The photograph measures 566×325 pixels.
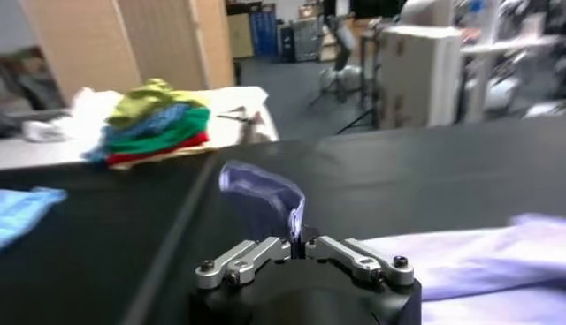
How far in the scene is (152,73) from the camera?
6.677ft

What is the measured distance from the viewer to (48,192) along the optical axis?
535mm

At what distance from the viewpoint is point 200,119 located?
76.4 centimetres

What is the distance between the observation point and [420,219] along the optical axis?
376 millimetres

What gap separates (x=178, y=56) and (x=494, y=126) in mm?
1906

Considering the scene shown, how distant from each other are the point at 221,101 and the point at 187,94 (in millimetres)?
264

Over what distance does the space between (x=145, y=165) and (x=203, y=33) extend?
1631mm

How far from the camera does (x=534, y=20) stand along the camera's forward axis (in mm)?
1231

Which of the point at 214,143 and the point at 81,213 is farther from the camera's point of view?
the point at 214,143

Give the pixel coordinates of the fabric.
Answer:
[265, 196]

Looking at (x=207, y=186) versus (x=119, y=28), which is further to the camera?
(x=119, y=28)

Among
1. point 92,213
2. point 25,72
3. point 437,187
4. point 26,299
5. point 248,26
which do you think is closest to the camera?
point 26,299

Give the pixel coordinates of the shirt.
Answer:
[478, 260]

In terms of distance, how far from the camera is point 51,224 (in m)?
0.471

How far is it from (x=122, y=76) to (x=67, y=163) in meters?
1.546

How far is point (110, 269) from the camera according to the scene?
36.5cm

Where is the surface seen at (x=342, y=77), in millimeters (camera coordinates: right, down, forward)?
(733, -1061, 3580)

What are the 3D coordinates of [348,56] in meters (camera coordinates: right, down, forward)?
(0.805, -1.332, 3.600)

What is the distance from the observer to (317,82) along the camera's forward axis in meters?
4.266
